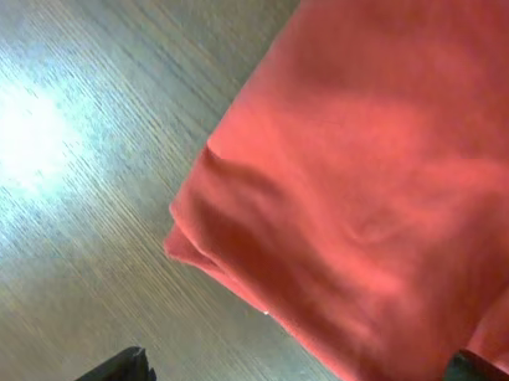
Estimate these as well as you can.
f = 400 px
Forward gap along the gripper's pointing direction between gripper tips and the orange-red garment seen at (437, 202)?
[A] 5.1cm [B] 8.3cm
[B] 8.3cm
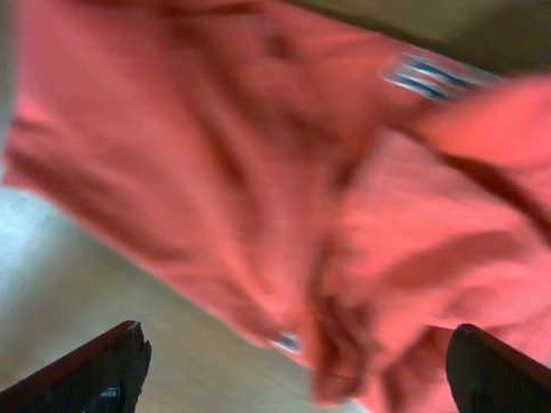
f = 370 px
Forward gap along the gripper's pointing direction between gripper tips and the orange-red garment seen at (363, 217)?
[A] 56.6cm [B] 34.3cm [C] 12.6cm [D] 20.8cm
[C] 12.6cm
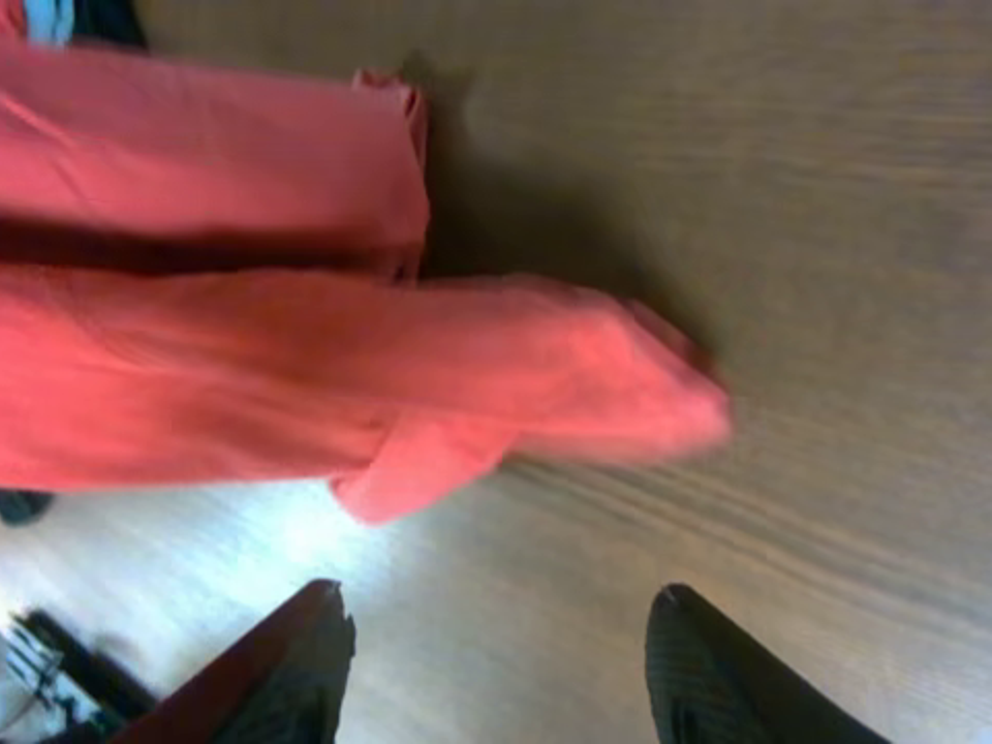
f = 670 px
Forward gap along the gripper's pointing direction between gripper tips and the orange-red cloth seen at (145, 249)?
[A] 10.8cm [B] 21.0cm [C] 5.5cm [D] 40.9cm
[B] 21.0cm
